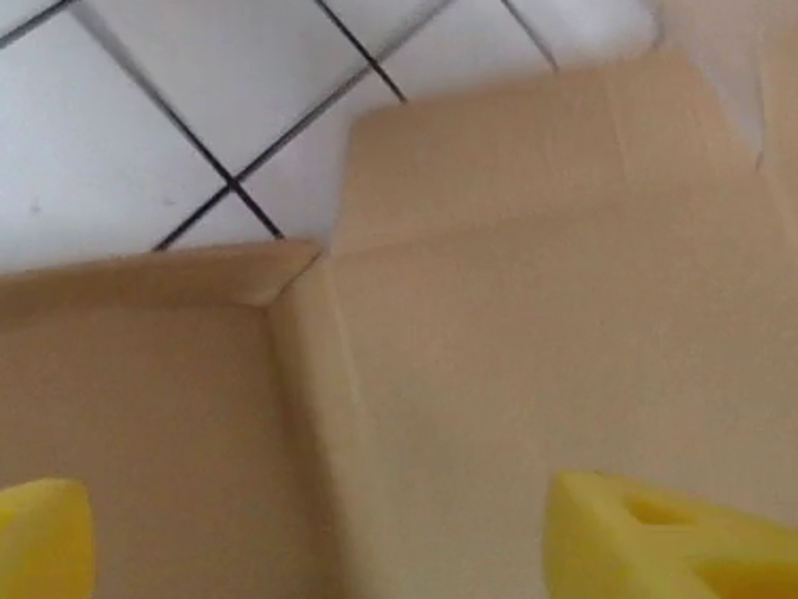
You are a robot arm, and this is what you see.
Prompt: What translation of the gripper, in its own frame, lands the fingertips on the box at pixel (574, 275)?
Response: 9.0 cm to the right, 7.2 cm down and 17.4 cm forward.

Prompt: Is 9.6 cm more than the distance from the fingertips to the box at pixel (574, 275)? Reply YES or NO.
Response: NO.

